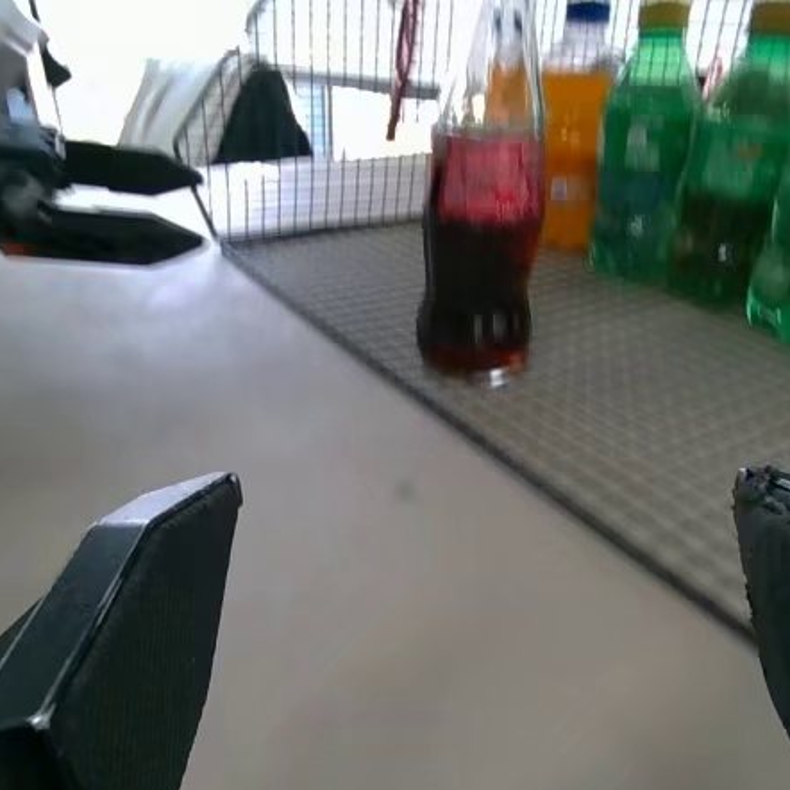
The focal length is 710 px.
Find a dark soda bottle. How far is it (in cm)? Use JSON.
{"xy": [485, 197], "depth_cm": 30.4}
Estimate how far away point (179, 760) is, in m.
0.075
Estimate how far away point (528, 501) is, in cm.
24.9
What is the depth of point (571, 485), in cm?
25.9
